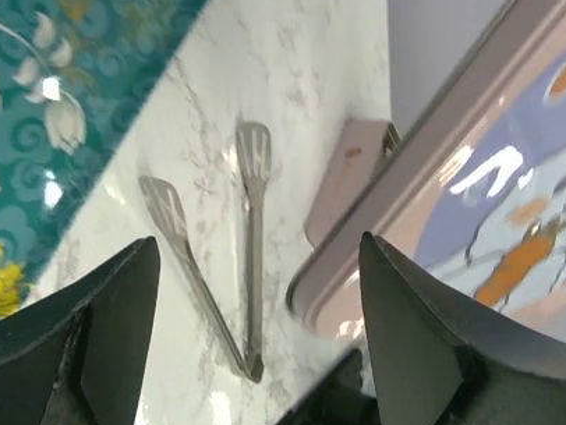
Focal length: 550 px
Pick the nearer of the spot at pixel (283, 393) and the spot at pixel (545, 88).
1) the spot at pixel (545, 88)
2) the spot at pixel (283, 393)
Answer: 1
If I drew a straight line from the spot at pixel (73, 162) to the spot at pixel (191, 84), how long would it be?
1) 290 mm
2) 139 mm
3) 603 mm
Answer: 2
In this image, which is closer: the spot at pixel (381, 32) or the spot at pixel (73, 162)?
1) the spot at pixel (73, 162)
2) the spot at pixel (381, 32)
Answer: 1
